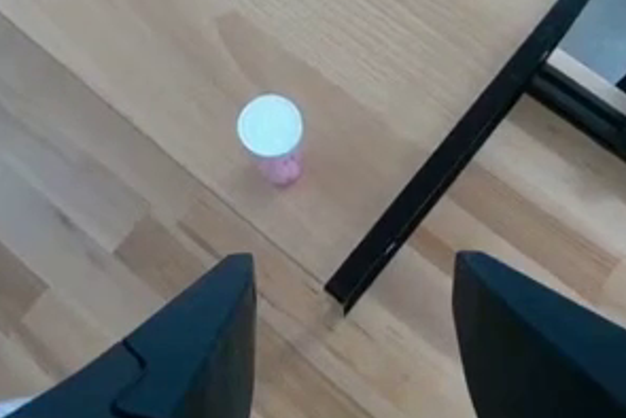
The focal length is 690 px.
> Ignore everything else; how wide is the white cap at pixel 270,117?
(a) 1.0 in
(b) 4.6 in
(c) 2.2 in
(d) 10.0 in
(a) 1.0 in
